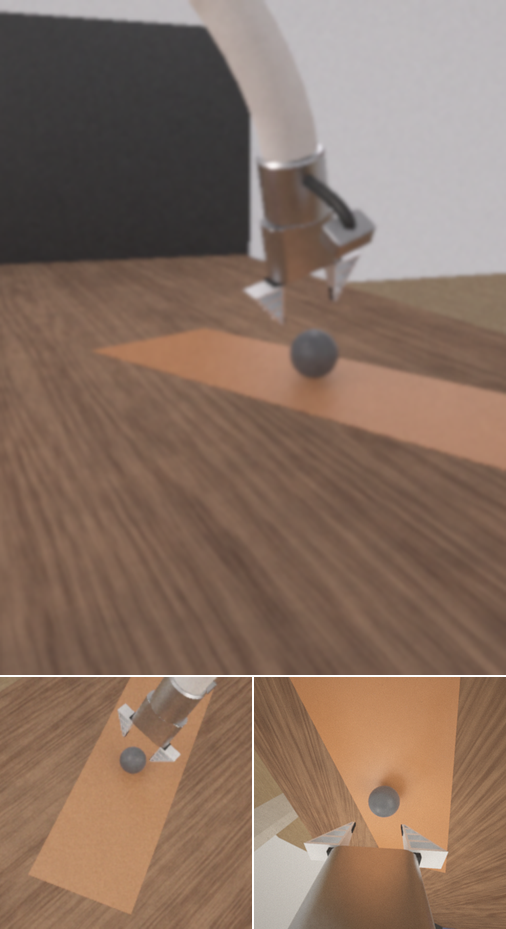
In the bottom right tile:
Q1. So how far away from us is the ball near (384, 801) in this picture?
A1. about 166 mm

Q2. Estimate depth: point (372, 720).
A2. about 151 mm

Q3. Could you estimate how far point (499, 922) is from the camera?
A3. about 400 mm

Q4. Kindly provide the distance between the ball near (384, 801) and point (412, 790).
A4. about 61 mm

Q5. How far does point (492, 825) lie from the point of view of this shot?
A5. about 179 mm

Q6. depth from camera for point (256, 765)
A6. about 1638 mm

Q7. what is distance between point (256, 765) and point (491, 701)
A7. about 2518 mm

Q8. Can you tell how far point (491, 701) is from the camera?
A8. about 105 mm

